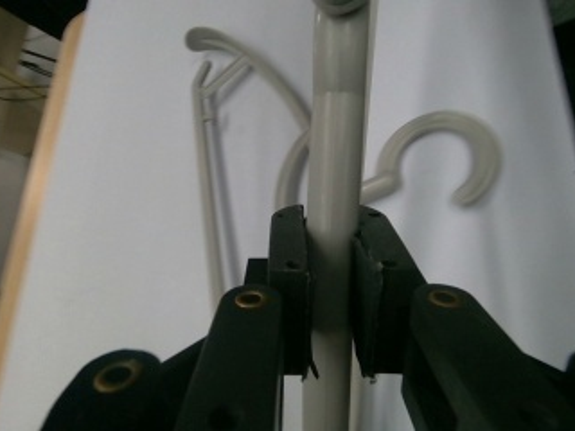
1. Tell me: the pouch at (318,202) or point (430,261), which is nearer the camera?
I can't see the pouch here.
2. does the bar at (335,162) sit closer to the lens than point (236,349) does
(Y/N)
N
